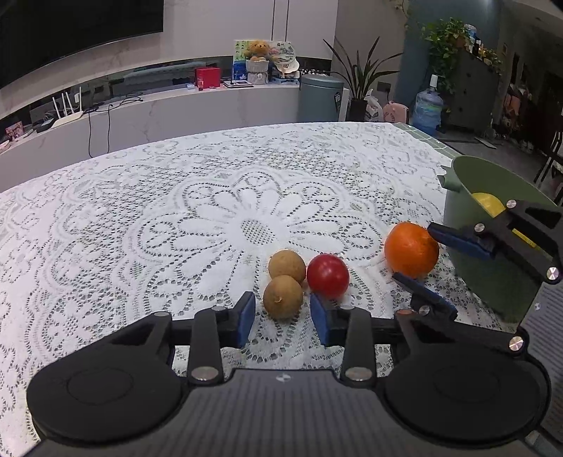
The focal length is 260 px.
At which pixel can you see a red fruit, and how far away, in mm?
(328,275), 173 mm

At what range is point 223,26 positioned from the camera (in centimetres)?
120.6

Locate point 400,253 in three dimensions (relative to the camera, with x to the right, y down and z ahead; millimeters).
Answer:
(90, 15, 186)

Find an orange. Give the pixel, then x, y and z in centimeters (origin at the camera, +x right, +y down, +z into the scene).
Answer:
(411, 249), at (9.7, 1.1, 18.2)

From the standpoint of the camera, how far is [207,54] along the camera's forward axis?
1.297 meters

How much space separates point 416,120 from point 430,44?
34.78 inches

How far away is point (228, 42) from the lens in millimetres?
1297

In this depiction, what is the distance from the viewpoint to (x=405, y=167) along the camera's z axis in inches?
14.80

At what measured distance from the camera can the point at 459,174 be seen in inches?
8.65

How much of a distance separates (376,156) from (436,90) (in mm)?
2271

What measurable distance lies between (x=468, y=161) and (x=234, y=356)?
11.45 inches

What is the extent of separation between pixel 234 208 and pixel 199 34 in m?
1.566

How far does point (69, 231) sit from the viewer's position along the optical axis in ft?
0.709

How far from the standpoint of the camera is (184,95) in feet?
3.916

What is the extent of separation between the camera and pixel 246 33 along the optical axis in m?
1.297

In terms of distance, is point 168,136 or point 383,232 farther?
point 168,136

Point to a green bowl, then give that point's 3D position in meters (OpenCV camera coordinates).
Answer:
(493, 281), at (0.163, 0.037, 0.152)

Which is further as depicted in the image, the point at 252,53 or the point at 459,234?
the point at 252,53

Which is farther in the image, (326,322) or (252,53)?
(252,53)

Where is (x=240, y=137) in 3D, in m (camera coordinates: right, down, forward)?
(-0.069, -0.160, 0.412)

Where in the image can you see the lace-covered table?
[176, 211]
